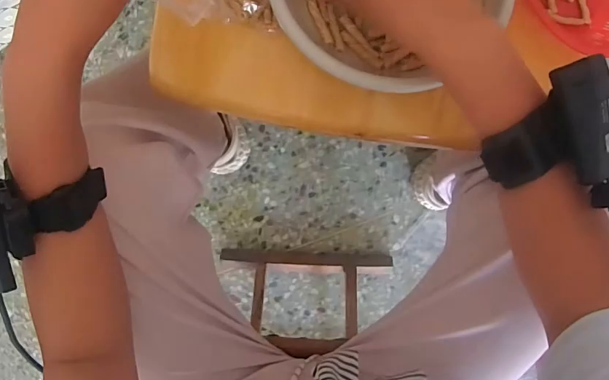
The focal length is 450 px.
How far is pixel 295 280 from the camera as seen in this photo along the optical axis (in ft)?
2.82

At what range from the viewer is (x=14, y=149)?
0.21m

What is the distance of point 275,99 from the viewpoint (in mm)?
373

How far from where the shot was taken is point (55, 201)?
0.728 ft

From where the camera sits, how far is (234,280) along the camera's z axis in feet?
2.87

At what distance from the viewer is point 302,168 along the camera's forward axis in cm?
82.6

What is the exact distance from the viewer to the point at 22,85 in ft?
0.66

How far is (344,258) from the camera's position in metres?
0.82
